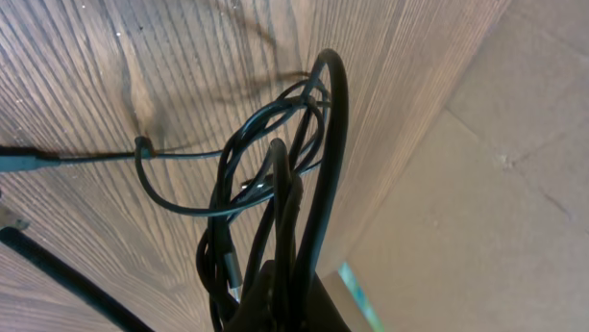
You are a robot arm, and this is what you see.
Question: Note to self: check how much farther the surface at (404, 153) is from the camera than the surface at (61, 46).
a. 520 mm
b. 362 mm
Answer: b

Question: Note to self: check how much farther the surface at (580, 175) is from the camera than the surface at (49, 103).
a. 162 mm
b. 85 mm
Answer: a

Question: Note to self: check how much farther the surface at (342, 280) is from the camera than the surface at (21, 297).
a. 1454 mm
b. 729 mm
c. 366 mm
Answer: b

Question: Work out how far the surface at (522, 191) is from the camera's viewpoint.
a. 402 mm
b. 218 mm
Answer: a

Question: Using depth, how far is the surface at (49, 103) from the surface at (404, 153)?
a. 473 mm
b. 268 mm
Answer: a

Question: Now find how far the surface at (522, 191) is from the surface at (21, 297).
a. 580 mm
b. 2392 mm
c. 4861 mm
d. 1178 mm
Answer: a

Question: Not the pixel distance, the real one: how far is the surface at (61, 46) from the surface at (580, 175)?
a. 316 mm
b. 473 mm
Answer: b

